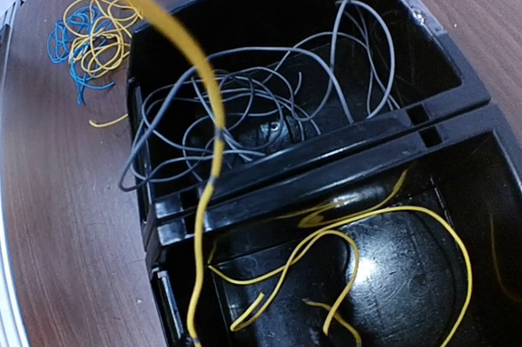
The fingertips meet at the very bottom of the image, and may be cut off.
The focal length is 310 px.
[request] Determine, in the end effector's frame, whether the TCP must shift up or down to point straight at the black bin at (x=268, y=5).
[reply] up
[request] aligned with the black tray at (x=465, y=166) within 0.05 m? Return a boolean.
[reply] false
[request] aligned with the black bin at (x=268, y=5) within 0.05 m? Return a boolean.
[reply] false
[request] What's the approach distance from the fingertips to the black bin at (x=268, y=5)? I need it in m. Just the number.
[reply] 0.130
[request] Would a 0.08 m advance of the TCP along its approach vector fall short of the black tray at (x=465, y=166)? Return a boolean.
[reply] false
